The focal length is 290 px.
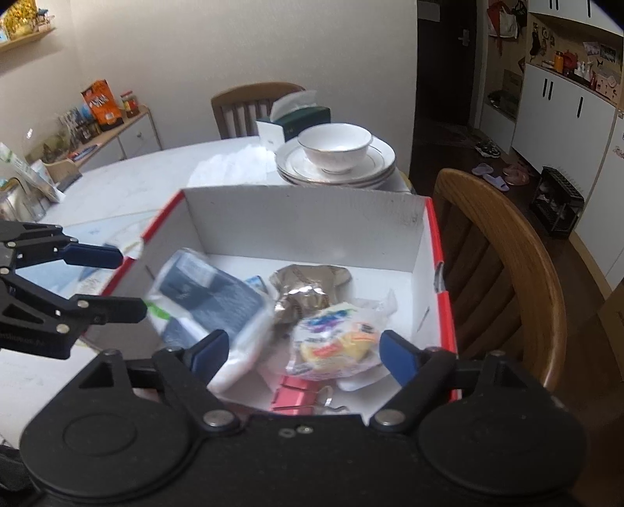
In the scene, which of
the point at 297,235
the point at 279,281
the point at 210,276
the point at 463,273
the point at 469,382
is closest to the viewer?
the point at 469,382

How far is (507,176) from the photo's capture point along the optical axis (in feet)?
5.931

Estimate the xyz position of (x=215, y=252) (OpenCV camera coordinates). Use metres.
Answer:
(-0.122, -0.019, 0.382)

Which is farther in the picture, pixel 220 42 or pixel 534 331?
pixel 220 42

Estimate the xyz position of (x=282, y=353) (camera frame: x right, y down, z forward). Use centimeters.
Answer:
(-2.2, 8.5, 27.6)

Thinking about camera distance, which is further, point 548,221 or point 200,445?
point 548,221

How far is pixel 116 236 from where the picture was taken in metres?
0.454

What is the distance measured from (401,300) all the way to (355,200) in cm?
12.1

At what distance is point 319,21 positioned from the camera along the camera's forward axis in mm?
886

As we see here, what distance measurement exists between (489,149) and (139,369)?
2827mm

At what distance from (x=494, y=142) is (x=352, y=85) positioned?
1942mm

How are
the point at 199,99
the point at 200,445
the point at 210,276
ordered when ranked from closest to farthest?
1. the point at 200,445
2. the point at 210,276
3. the point at 199,99

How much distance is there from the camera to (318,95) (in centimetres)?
114.8

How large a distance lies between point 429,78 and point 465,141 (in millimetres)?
714

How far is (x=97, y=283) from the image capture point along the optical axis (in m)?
0.374

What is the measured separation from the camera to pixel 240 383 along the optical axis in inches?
10.16

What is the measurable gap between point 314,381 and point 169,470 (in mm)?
200

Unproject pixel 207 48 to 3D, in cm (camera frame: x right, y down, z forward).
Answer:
(-43.3, -96.5, 96.6)

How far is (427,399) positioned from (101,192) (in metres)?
0.809

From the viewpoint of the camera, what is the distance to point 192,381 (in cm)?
6.9

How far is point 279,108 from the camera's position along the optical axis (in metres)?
0.531

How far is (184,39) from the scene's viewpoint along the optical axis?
0.916 m

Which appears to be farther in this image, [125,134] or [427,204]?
[125,134]
